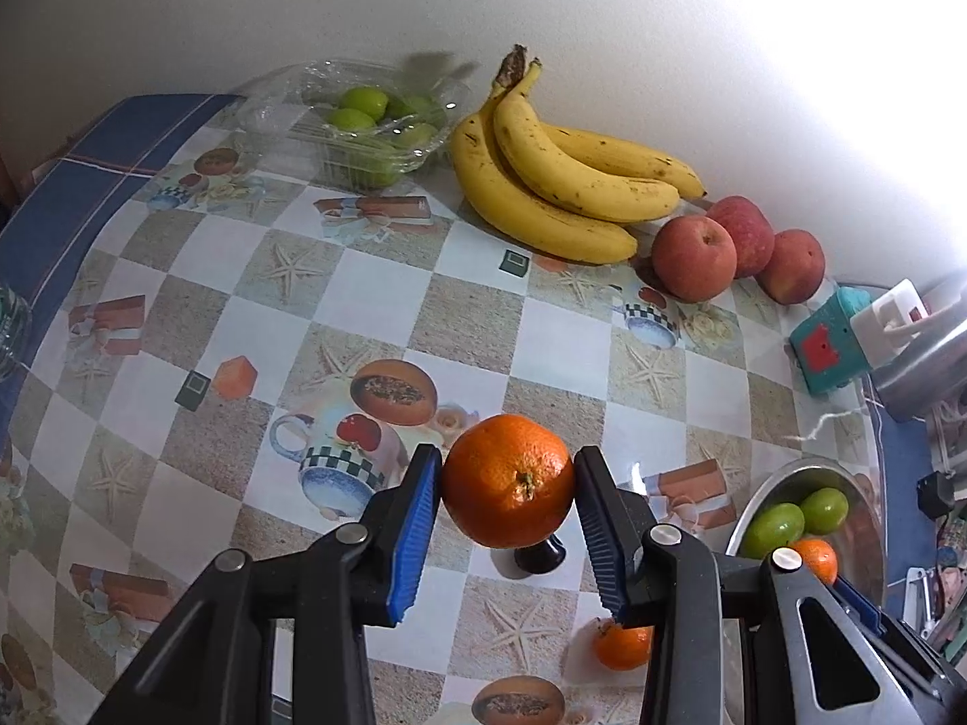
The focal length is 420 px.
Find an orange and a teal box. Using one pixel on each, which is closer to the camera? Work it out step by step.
Orange: at (508, 472), depth ≈ 10.6 cm
Teal box: at (829, 353), depth ≈ 29.4 cm
Depths: 10.6 < 29.4
Closer: orange
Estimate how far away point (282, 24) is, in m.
0.291
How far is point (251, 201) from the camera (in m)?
0.281
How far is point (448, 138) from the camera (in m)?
0.292
